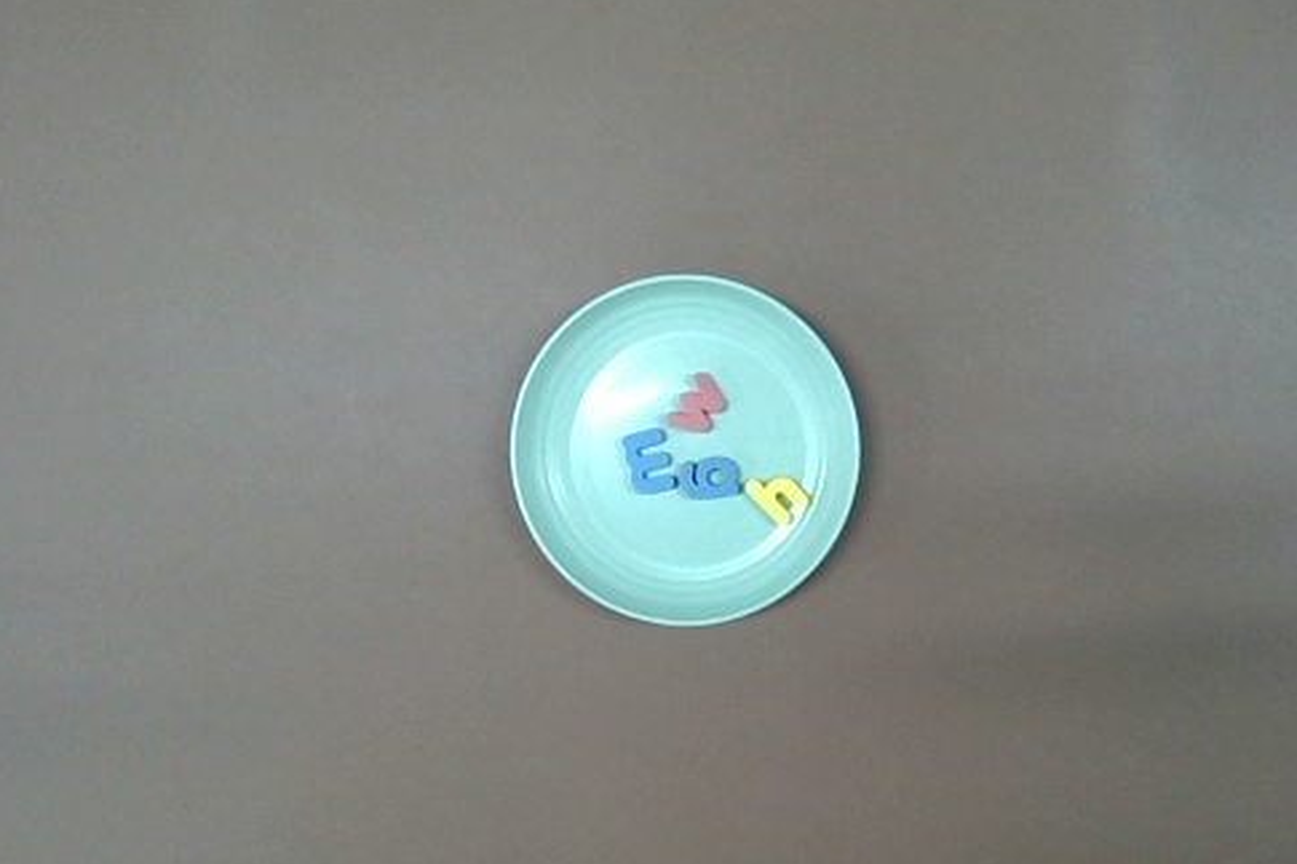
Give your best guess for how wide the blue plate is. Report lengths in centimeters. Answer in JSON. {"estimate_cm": 19.9}
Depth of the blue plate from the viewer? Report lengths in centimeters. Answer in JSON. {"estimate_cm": 60.9}
